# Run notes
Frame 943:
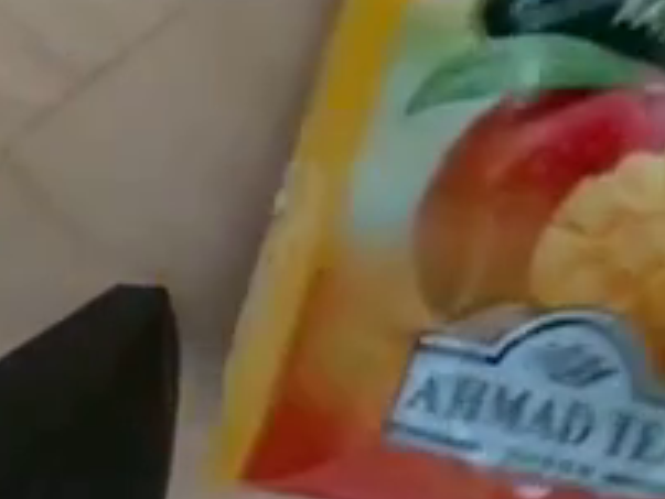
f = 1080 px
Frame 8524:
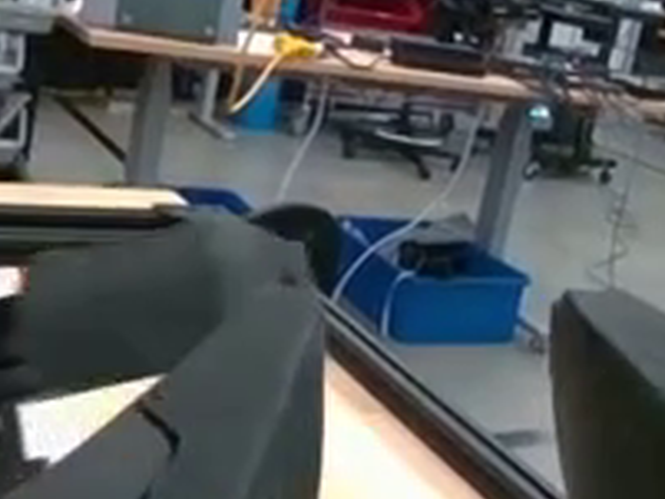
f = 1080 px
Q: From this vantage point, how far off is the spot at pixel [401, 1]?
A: 432.3 cm
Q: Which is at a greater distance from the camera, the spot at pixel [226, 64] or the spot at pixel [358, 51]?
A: The spot at pixel [358, 51]
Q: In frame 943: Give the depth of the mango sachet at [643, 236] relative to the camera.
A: 10.1 cm
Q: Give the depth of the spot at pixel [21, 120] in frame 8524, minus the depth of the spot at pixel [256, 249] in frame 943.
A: 218.4 cm
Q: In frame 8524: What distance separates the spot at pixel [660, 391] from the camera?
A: 7.9 cm
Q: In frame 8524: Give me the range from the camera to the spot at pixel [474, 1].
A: 411.9 cm
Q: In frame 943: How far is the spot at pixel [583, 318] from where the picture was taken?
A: 10.4 cm
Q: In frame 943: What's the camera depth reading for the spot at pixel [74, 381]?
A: 8.0 cm
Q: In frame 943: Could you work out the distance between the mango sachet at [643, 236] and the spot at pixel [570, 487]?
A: 2.7 cm
